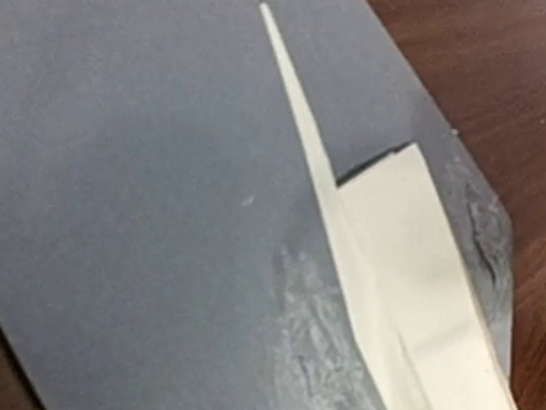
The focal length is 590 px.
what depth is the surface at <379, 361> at Around 0.170 m
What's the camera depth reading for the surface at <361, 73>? Around 0.182 m
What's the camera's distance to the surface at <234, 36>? Around 0.149 m
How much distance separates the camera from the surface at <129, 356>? Around 0.119 m
